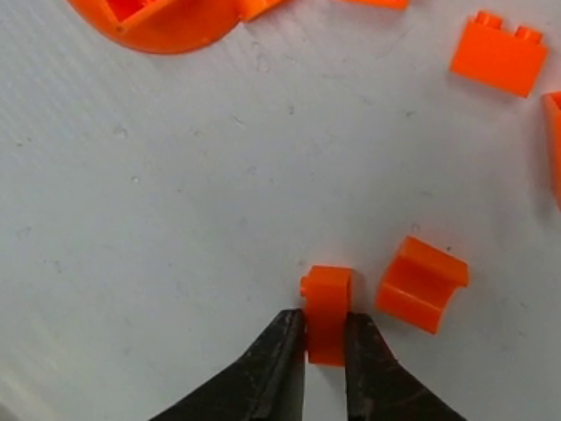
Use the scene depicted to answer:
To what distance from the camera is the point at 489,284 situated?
134mm

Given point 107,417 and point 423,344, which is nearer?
point 423,344

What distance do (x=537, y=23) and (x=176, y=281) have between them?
0.101 m

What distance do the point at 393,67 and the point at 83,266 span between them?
9.3 centimetres

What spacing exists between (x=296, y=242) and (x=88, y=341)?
0.227 feet

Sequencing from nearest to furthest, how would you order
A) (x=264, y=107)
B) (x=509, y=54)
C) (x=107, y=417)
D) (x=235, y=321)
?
1. (x=509, y=54)
2. (x=264, y=107)
3. (x=235, y=321)
4. (x=107, y=417)

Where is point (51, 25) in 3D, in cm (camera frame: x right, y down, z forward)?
(-4.8, -3.9, 13.6)

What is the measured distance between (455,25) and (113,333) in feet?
0.382

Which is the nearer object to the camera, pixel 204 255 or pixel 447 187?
pixel 447 187

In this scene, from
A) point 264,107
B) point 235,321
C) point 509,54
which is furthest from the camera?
point 235,321

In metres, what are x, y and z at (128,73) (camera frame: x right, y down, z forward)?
(-0.032, -0.029, 0.136)

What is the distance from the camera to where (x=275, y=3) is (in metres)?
0.116

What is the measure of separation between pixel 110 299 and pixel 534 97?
4.51 inches

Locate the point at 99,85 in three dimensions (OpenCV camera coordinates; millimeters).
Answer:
(-39, -27, 139)

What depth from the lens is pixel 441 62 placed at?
0.388ft

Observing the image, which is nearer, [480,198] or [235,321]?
[480,198]

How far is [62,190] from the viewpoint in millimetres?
152

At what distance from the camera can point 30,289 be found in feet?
0.548

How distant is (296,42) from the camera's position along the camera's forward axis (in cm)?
12.4

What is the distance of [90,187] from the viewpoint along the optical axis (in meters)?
0.150

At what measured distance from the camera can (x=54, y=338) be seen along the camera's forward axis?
172 millimetres

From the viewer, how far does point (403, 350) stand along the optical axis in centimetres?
14.6

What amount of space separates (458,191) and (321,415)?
0.242ft
